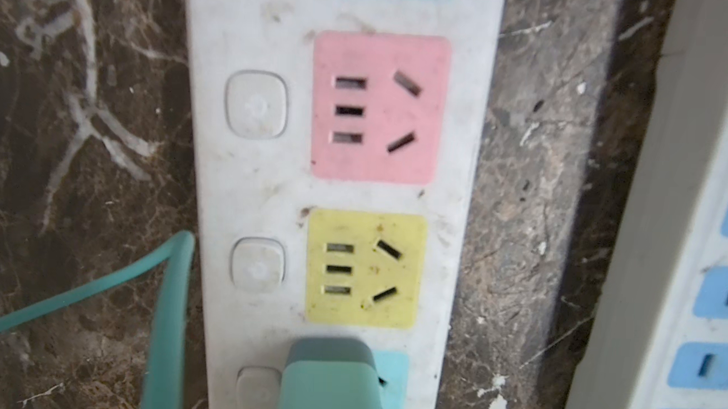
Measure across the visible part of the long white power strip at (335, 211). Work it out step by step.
True span ≈ 7.5 cm
Opposite edges: (199, 211), (467, 211)
Span in the image = 467 − 199 = 268 px
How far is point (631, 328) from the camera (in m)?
0.12
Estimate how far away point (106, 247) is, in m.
0.14
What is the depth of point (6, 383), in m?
0.16
